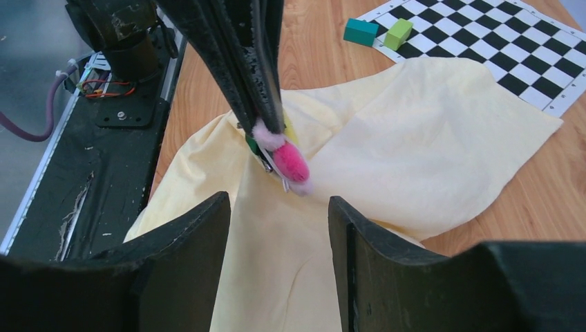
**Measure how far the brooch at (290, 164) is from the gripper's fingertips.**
About 33 mm

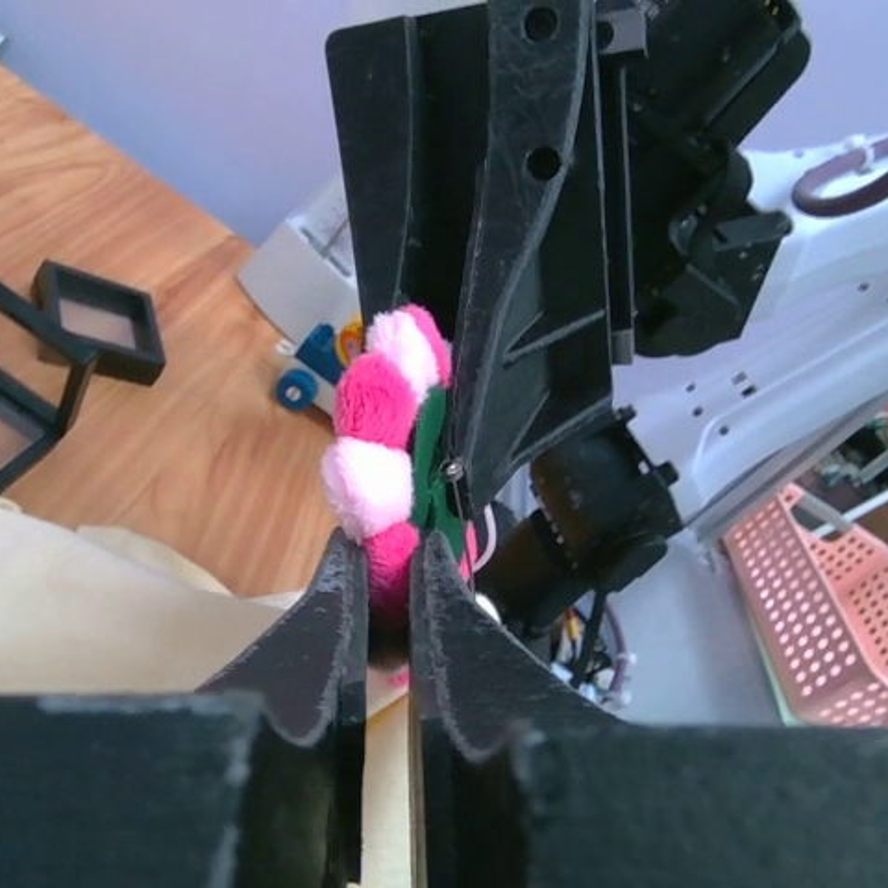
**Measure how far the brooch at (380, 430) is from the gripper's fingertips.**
About 29 mm

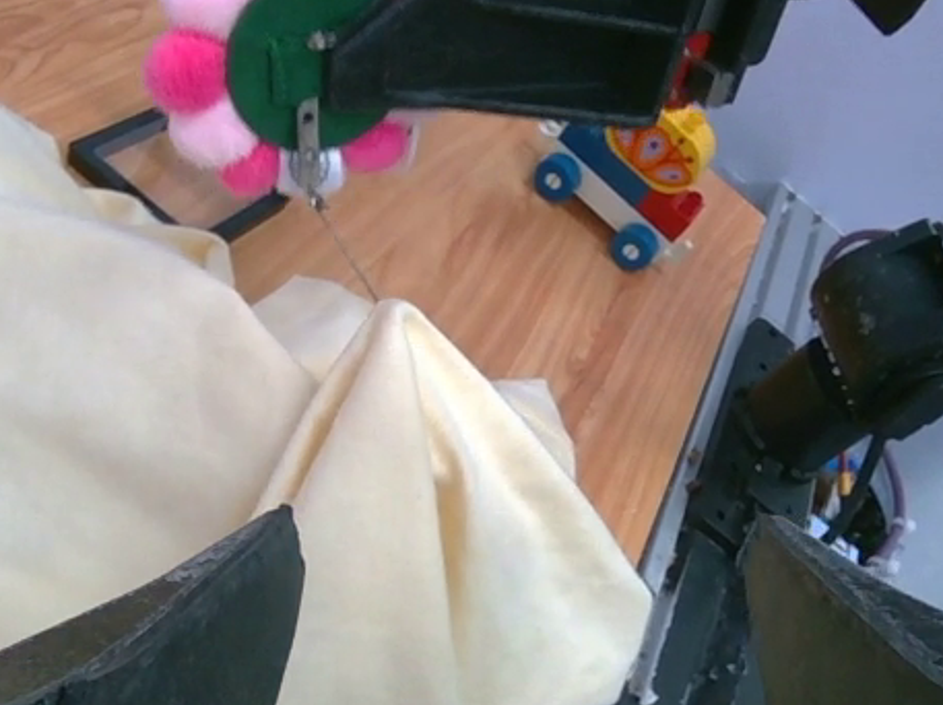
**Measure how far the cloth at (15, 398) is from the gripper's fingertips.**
About 130 mm

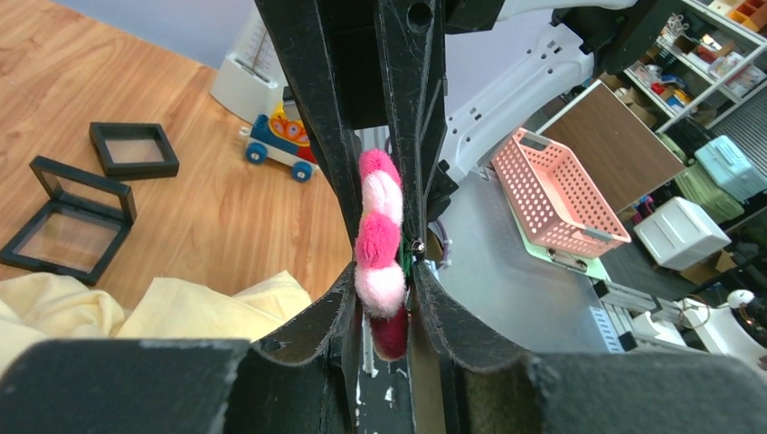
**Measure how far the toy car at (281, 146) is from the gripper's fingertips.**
About 413 mm

